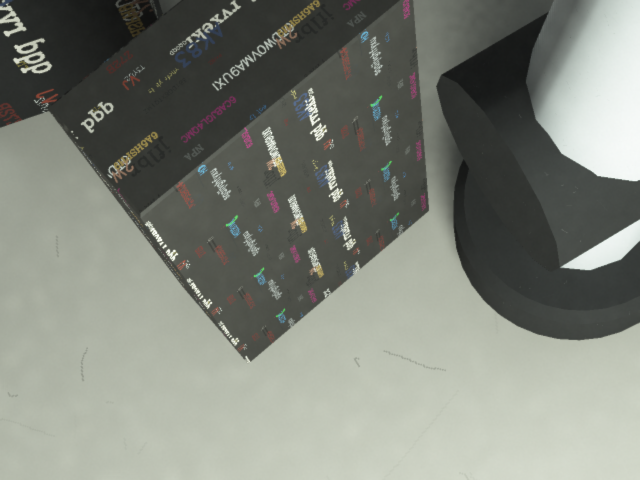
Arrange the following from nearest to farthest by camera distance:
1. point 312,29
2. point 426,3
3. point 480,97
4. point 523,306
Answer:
point 312,29
point 480,97
point 523,306
point 426,3

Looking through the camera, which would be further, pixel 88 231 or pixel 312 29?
pixel 88 231

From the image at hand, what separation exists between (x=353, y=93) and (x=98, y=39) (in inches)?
6.88

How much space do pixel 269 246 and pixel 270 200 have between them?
3.5cm

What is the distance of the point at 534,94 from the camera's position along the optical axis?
1.264ft

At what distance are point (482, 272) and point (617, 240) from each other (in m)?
0.056

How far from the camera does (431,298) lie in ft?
1.765

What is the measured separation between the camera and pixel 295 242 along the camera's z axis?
18.18 inches

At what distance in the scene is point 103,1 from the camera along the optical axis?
510 millimetres

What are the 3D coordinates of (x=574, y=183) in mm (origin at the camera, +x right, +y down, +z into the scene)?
(73, -16, 391)

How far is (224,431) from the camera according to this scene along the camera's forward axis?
0.531 meters

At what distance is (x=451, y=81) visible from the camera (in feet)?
1.346

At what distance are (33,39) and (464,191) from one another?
0.571ft

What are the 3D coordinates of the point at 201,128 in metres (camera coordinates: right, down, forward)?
(-0.032, -0.030, 0.363)

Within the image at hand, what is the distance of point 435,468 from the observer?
1.700ft

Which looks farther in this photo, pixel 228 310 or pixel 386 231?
pixel 386 231

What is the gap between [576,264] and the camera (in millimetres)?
494
